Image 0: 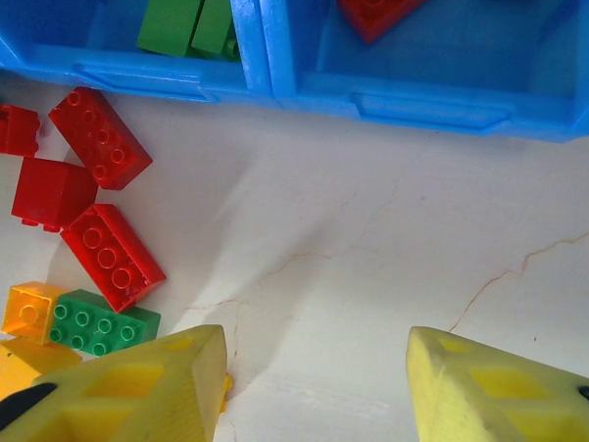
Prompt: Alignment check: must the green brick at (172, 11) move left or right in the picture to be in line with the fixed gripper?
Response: right

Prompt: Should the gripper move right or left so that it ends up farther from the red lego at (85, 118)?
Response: right

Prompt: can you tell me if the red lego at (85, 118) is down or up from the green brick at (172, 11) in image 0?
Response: down

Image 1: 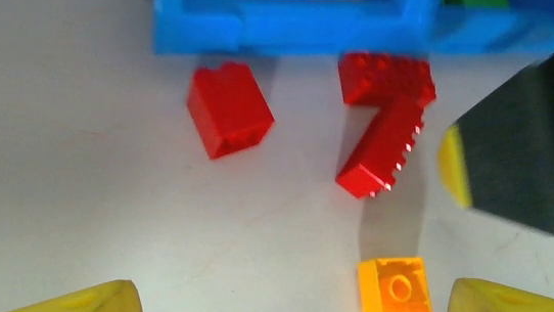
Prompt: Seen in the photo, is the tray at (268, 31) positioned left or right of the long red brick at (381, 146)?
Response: left

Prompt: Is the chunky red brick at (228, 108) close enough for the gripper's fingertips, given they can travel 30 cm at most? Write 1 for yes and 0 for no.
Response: 1

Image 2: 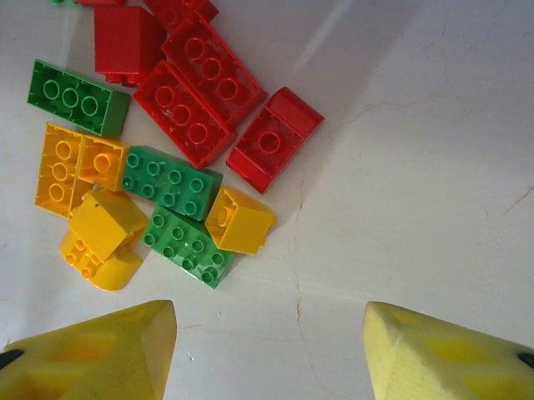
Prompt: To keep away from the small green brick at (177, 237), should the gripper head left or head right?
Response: right

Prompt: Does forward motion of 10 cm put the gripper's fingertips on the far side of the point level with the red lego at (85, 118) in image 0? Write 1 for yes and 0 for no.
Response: 0

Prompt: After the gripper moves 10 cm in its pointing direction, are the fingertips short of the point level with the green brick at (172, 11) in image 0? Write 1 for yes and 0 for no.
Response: 1

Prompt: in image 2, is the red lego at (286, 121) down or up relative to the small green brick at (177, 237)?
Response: up

